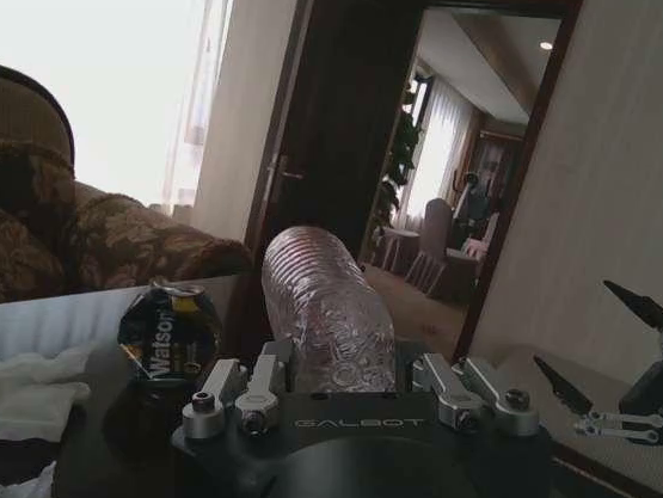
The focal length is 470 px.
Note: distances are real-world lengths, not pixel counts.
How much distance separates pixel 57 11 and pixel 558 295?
2672 mm

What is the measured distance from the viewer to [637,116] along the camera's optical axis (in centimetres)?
201.9

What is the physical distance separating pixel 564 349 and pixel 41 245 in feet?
7.091

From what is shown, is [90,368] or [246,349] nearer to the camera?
[90,368]

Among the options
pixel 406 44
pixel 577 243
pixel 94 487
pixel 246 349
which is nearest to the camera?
pixel 94 487

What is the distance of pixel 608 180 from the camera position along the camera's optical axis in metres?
2.084

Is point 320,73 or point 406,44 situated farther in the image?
point 406,44

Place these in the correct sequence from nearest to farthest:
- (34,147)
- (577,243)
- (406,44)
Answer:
(34,147) → (577,243) → (406,44)

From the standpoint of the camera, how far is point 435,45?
9.230 ft

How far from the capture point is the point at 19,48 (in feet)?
6.636

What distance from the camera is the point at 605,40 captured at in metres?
2.077

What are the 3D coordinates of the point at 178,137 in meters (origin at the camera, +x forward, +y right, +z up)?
(2.875, -0.952, 0.693)

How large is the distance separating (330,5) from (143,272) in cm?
152.0

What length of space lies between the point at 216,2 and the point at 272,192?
4.698 ft

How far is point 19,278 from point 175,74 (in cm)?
185.0

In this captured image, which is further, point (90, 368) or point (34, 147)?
point (34, 147)

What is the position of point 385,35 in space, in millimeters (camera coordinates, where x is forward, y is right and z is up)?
(2434, 279, 1119)

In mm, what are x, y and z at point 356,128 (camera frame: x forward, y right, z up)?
(2510, 131, 649)

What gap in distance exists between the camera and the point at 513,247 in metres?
2.319

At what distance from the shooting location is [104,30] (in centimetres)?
229.7

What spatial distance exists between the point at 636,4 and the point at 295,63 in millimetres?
1485

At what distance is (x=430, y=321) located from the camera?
11.540 ft

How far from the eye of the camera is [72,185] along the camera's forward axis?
1.534 meters
